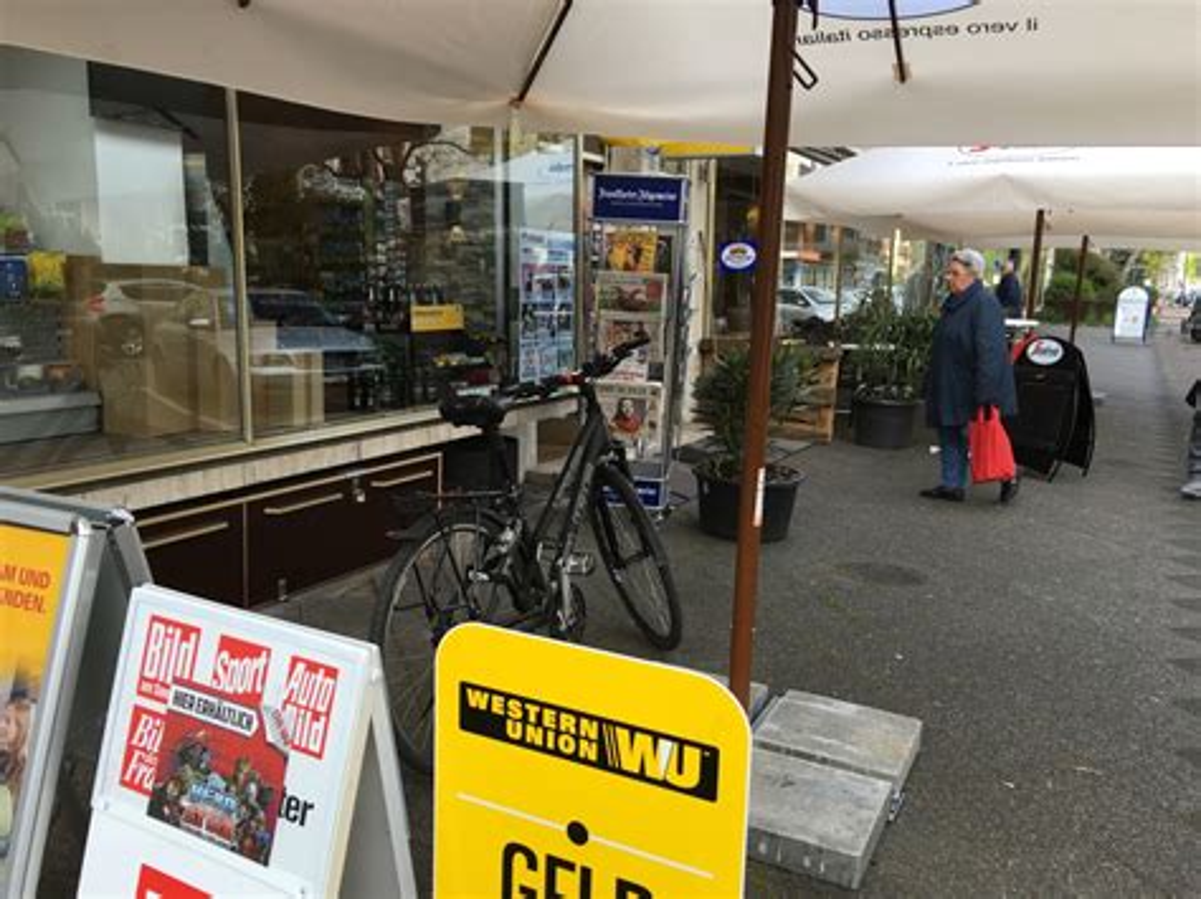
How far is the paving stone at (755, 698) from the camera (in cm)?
343.0
